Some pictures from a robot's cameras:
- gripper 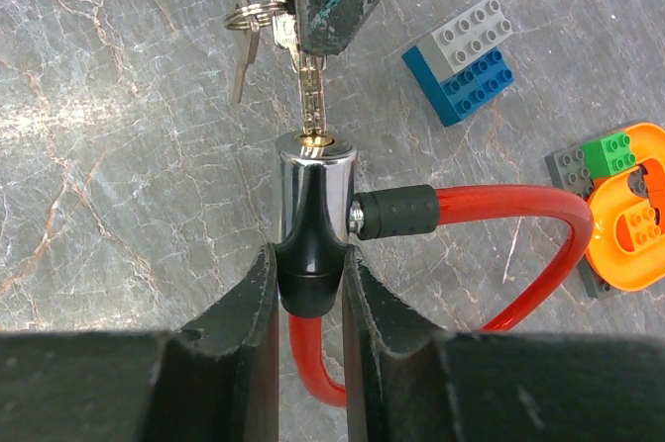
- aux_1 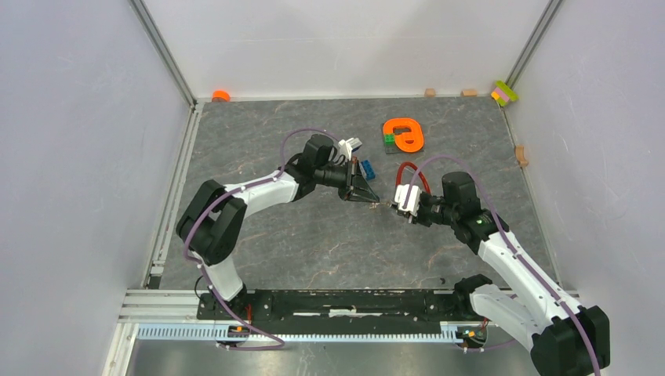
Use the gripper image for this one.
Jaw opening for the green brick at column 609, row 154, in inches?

1.4 inches

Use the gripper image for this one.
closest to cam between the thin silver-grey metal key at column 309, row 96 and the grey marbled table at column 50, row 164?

the thin silver-grey metal key

